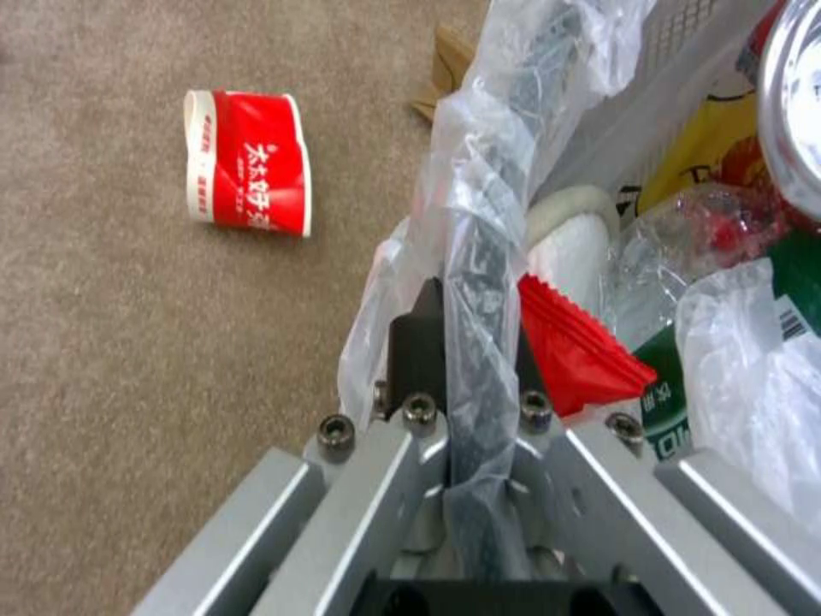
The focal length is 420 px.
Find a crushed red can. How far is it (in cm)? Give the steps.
Location: (249, 169)
Edge pixels: (187, 163), (309, 163)
Apparent size = 309 - 187 = 122 px
True size ≈ 10.1 cm
Depth = focal length · true size / apparent size = 420 · 10.1 / 122 = 34.8 cm
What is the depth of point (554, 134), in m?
0.116
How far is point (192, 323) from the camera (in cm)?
37.3
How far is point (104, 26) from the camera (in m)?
0.484
